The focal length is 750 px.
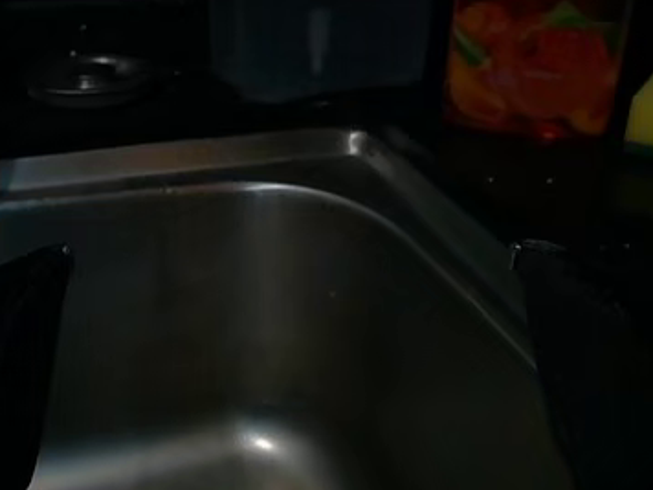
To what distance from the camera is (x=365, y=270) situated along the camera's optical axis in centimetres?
39.9

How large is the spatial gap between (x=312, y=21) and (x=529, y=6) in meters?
0.120

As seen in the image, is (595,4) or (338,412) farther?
(338,412)

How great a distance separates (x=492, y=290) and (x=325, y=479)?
0.184 m

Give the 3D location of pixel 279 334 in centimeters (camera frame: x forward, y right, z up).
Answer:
(44.9, -2.8, -5.2)

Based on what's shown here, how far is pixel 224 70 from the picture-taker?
17.66 inches

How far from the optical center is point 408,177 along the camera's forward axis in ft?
1.312

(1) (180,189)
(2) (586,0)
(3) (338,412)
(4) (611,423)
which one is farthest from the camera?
(3) (338,412)

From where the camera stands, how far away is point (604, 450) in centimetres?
8.8

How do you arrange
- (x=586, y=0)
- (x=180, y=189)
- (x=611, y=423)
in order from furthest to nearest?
(x=180, y=189)
(x=586, y=0)
(x=611, y=423)

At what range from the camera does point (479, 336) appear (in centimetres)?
32.3

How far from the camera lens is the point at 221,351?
1.493 feet

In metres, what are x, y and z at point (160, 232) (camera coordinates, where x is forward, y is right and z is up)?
(0.411, -0.092, 0.007)

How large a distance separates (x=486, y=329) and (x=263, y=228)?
14.9 centimetres

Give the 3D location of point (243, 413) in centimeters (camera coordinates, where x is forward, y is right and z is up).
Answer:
(47.3, -5.2, -10.3)

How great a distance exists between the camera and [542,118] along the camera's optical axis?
0.393 meters

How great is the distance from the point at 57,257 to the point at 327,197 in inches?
12.32

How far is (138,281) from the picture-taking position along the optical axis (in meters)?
0.420

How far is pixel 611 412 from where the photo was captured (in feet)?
0.287

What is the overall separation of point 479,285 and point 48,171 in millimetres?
228

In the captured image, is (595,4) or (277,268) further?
(277,268)

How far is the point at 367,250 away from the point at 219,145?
105mm

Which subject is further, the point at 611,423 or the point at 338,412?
the point at 338,412
